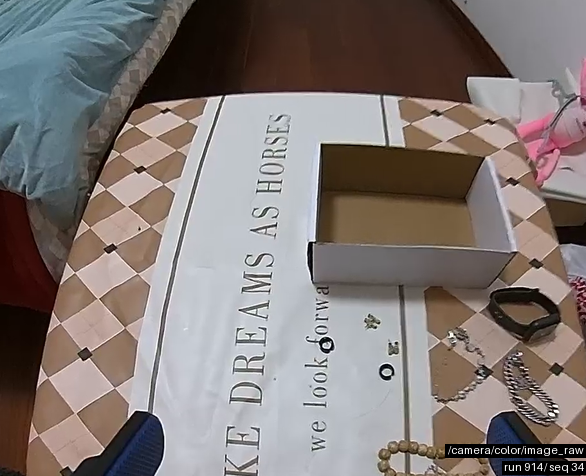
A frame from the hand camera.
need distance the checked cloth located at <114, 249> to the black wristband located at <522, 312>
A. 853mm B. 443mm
B. 443mm

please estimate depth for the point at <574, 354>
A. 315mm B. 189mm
A. 315mm

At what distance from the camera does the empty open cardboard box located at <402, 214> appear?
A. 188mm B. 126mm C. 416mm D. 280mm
C. 416mm

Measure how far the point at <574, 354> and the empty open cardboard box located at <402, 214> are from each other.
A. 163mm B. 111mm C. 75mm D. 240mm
D. 240mm

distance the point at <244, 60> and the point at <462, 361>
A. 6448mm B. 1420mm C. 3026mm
B. 1420mm

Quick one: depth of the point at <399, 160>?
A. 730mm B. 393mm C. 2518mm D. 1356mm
B. 393mm

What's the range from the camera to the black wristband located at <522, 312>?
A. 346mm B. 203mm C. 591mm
A. 346mm

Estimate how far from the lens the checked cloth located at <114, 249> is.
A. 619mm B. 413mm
B. 413mm

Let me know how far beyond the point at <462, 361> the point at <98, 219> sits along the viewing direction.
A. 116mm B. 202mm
A. 116mm

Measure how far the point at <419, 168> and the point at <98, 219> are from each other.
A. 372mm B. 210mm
A. 372mm

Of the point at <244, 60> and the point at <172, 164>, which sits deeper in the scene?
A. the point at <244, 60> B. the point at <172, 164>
A. the point at <244, 60>

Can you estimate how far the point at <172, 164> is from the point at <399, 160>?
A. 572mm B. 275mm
B. 275mm

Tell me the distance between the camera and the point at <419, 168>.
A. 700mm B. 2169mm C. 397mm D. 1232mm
C. 397mm

